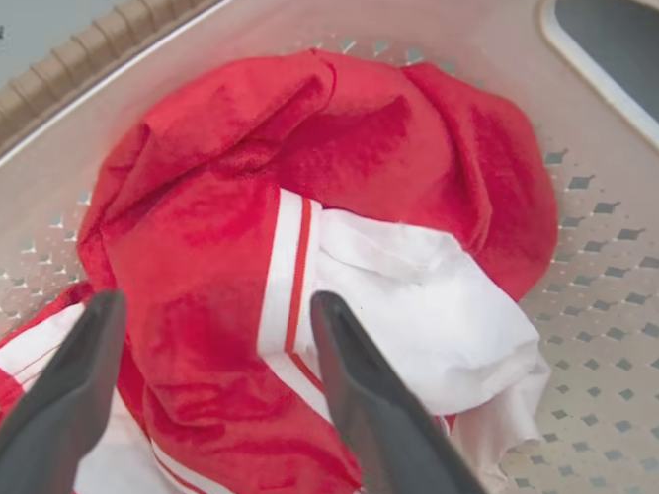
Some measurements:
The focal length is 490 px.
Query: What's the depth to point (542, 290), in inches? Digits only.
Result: 9.4
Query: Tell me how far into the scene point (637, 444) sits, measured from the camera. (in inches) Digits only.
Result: 7.5
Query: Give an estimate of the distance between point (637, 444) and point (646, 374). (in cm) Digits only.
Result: 2.6
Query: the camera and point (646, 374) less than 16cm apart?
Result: no
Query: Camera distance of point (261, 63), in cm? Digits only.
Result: 16.2
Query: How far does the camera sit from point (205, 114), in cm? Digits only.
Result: 15.6
